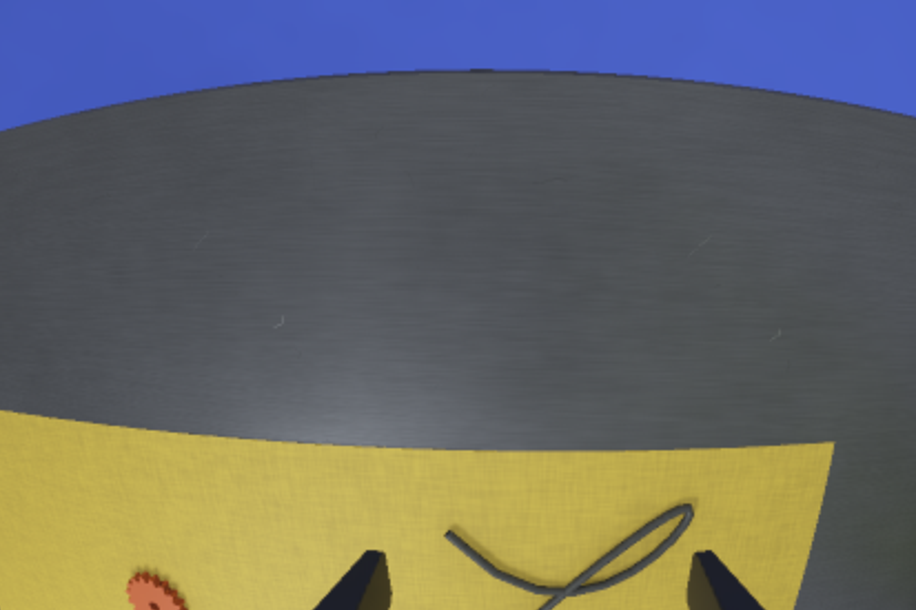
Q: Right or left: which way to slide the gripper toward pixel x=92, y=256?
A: Left.
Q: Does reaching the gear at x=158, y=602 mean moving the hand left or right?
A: Left.
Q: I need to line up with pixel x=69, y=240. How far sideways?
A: Left by 25.3 cm.
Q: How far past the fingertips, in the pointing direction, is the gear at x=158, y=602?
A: 11.9 cm.
